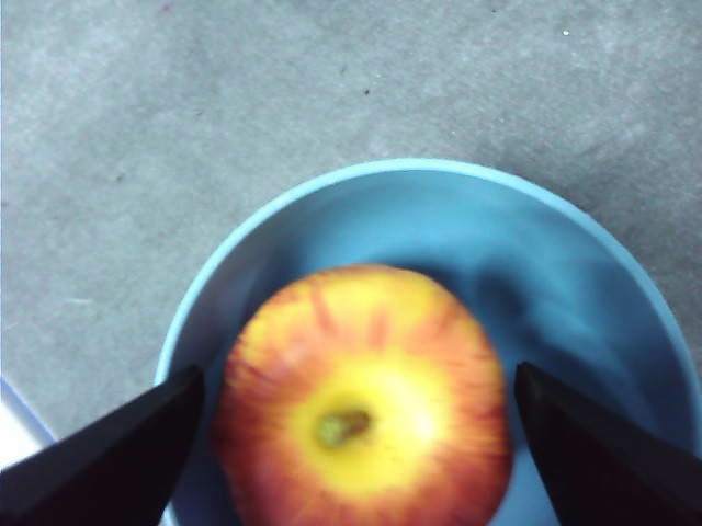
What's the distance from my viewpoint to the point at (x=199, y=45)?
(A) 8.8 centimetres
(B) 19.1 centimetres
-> (B)
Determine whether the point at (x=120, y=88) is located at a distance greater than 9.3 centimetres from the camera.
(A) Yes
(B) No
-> (A)
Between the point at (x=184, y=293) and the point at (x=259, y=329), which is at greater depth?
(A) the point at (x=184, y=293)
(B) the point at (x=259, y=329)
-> (A)
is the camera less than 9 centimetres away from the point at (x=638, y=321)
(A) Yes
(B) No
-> (B)
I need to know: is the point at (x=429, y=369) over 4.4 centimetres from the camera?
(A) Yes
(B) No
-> (A)
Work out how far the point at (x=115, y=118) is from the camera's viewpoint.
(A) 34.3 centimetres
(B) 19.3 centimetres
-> (B)
